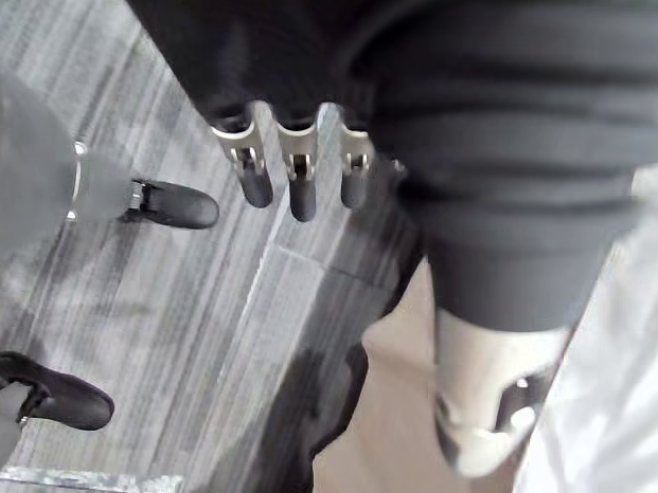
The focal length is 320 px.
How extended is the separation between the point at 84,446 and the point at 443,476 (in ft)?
1.85

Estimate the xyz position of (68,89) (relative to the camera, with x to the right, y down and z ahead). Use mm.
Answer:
(-373, -225, 468)

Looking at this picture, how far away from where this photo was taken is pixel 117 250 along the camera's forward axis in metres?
0.51

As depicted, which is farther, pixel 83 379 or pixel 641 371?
pixel 83 379

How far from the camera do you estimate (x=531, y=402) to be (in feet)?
0.23

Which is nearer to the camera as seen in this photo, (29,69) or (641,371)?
(641,371)

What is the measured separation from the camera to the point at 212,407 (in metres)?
0.59

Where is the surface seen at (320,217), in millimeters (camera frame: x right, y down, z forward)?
(-16, -58, 636)

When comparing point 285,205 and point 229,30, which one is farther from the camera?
point 285,205

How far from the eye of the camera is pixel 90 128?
0.48m

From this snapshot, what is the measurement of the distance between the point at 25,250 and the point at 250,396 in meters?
0.43

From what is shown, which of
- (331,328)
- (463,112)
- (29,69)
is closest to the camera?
(463,112)

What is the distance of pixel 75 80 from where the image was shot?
18.53 inches

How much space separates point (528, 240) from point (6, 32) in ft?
2.21

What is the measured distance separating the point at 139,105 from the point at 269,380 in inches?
20.80

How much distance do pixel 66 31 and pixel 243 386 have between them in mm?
630

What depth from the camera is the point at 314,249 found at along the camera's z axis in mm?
637

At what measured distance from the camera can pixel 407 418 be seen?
40.4 cm

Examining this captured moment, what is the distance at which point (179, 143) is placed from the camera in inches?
20.77

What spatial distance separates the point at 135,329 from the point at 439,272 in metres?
0.60

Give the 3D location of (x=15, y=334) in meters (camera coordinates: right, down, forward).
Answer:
(-0.464, 0.131, 0.473)

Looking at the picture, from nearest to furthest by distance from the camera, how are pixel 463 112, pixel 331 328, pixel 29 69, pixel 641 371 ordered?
pixel 463 112 → pixel 641 371 → pixel 29 69 → pixel 331 328

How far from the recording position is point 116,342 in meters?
0.53
